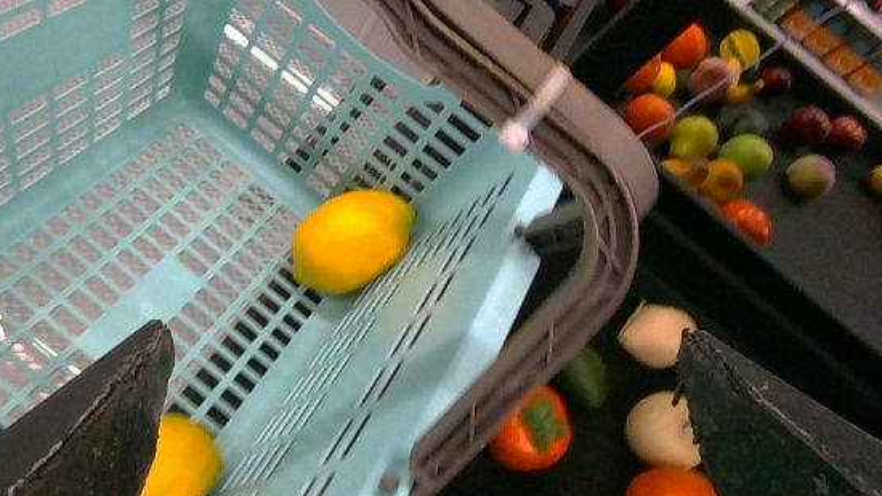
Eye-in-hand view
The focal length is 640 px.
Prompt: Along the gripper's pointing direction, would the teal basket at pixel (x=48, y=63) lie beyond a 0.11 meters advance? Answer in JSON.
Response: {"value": true}

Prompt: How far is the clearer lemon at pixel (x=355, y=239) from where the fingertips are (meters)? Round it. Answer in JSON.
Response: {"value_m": 0.33}

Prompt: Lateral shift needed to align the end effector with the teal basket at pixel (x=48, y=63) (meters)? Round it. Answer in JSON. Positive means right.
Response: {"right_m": -0.18}

